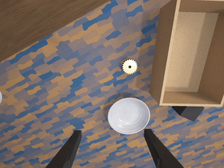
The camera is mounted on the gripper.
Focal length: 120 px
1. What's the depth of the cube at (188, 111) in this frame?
~322 mm
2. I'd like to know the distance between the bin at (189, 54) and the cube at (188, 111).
~153 mm
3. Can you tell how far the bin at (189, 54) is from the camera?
~318 mm
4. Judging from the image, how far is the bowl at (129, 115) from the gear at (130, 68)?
~153 mm
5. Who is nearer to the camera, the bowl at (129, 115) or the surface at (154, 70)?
the surface at (154, 70)
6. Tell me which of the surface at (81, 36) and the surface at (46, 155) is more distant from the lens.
the surface at (46, 155)
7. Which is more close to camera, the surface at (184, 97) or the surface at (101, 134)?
the surface at (184, 97)
